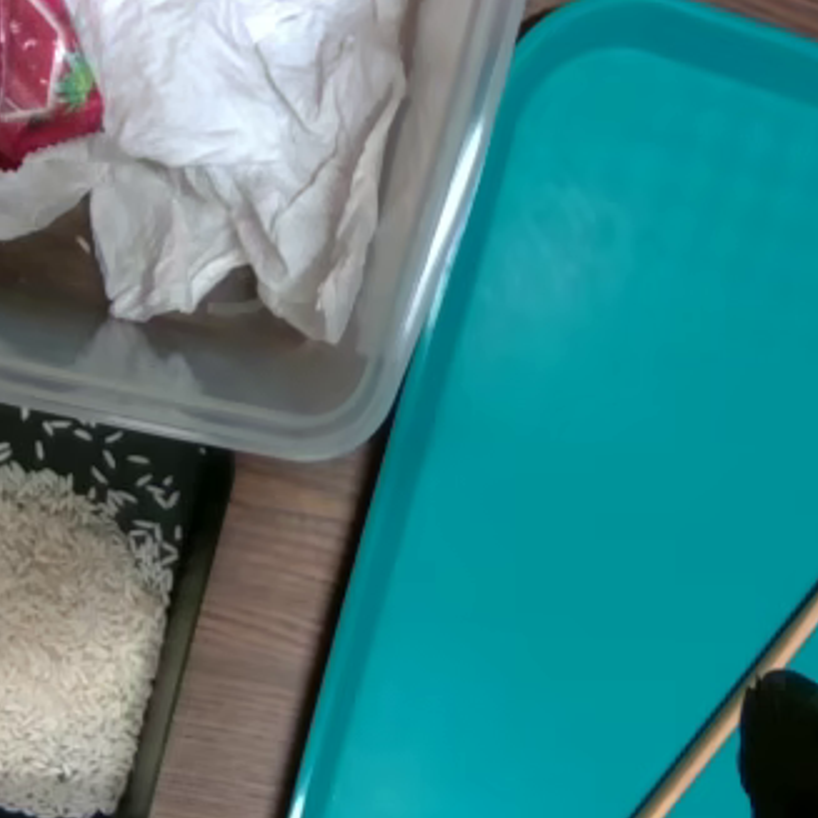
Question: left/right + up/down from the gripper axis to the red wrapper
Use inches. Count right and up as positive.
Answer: -3.4, 2.2

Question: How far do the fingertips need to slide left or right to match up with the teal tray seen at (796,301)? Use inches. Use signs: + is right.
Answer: 6.2

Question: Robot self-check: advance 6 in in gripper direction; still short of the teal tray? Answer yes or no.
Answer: Yes.

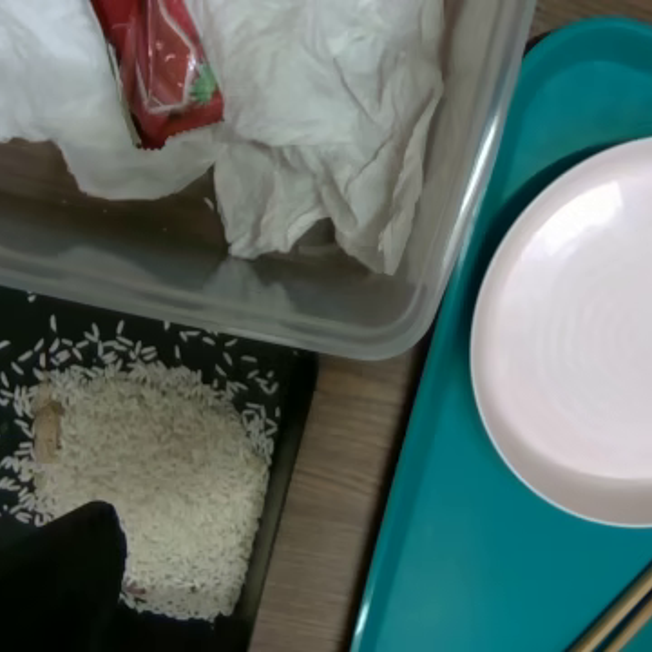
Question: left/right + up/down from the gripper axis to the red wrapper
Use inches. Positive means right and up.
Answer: -3.4, 2.1

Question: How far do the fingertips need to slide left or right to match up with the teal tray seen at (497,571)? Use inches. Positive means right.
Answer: 1.9

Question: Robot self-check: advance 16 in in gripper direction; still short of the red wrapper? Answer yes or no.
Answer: No.

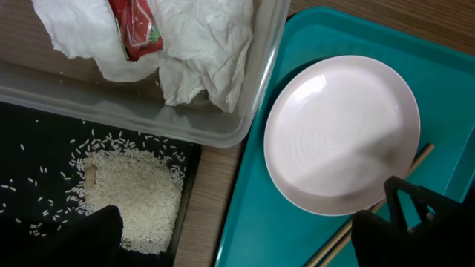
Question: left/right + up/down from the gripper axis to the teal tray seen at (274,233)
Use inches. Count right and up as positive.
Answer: 1.9, -7.2

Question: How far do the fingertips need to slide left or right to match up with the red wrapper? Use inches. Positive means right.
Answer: -3.4

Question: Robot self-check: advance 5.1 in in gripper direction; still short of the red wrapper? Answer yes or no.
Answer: Yes.

